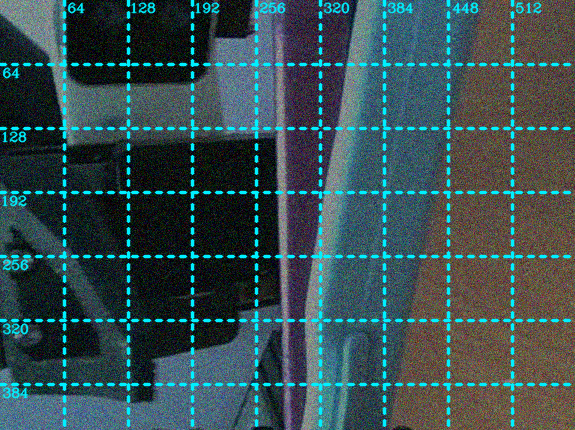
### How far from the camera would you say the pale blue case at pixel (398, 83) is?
It's 2.4 inches away.

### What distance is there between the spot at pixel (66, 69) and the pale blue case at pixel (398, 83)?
About 5.8 inches apart.

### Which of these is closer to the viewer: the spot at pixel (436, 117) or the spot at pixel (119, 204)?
The spot at pixel (436, 117) is closer to the camera.

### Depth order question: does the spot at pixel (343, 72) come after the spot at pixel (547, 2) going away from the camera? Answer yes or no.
No.

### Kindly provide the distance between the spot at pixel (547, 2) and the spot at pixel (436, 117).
They're about 17.9 inches apart.

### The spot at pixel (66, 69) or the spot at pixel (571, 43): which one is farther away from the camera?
That's the spot at pixel (571, 43).

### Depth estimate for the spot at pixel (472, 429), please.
14.9 inches from the camera.

